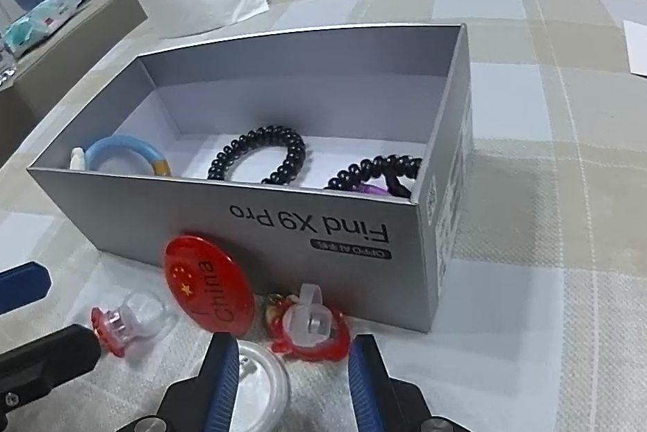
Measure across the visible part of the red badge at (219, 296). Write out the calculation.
True size ≈ 4.3 cm
Edge pixels: (168, 243), (250, 329)
Size in the image = √((250 − 168)² + (329 − 243)²) = 119 px
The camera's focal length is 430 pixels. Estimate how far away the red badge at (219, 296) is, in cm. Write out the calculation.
Depth = focal length × true size ÷ size in the image = 430 × 4.3 ÷ 119 = 15.5 cm
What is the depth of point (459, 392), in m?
0.122
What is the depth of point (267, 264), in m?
0.144
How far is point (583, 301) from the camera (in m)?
0.125
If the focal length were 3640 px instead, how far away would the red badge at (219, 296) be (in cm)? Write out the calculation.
Depth = focal length × true size ÷ size in the image = 3640 × 4.3 ÷ 119 = 131.5 cm
